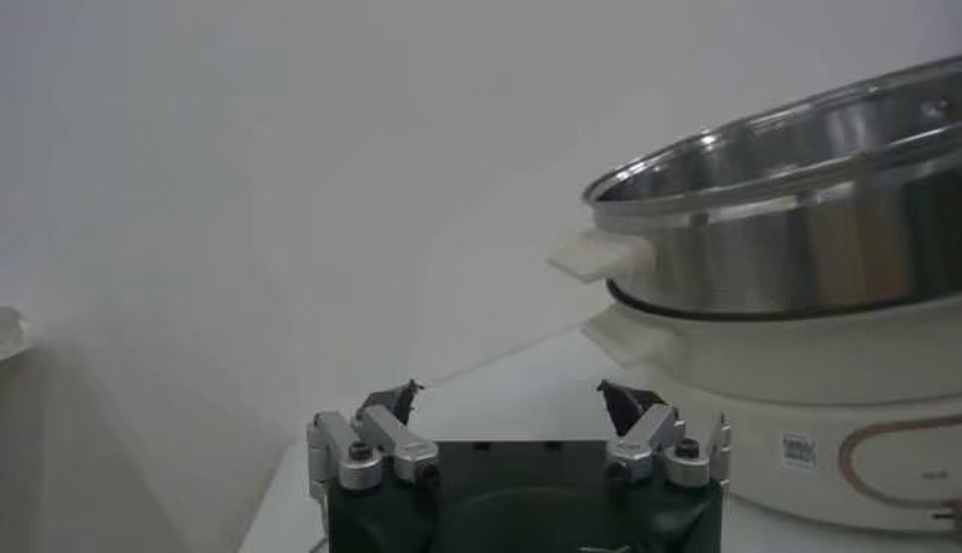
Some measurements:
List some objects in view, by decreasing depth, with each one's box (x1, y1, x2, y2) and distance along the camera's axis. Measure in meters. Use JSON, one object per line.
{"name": "white electric cooker", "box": [550, 59, 962, 530], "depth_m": 0.242}
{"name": "stainless steel steamer pot", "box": [583, 57, 962, 320], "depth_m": 0.220}

